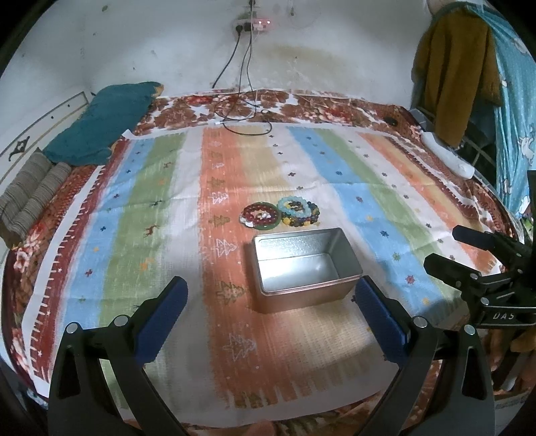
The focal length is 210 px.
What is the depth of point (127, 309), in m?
0.236
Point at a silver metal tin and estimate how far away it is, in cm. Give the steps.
Location: (304, 268)
Opposite edges: (302, 230), (310, 305)
Size in the image = √((310 - 302)² + (305 - 230)²) = 75 px
Actual size ≈ 11.1 cm
Depth = focal length × actual size / size in the image = 210 × 11.1 / 75 = 31.1 cm
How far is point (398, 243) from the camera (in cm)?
38.6
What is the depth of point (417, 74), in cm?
86.3
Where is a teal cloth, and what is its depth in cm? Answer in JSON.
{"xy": [116, 109], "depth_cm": 58.2}
